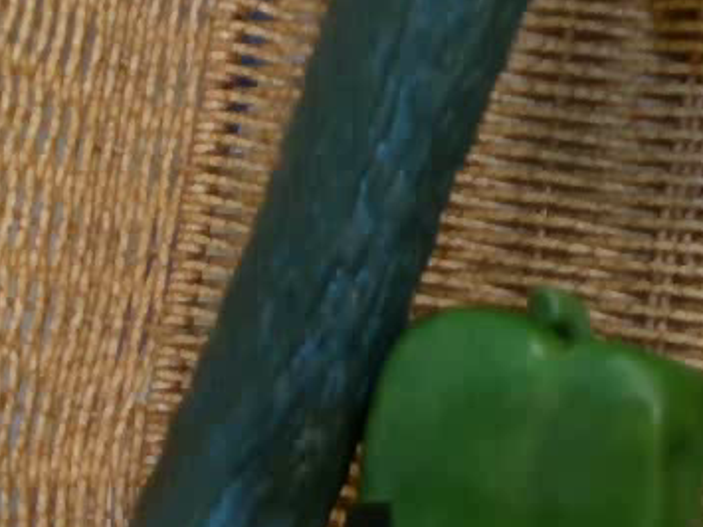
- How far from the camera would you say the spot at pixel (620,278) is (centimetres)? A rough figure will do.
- 27 centimetres
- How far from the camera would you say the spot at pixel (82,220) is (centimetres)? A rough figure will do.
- 29 centimetres
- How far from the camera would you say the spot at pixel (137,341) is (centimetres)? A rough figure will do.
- 29 centimetres
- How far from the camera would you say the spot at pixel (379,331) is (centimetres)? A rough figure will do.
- 23 centimetres
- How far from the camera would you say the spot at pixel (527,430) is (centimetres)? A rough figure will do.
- 21 centimetres
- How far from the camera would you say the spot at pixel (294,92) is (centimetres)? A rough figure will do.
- 31 centimetres
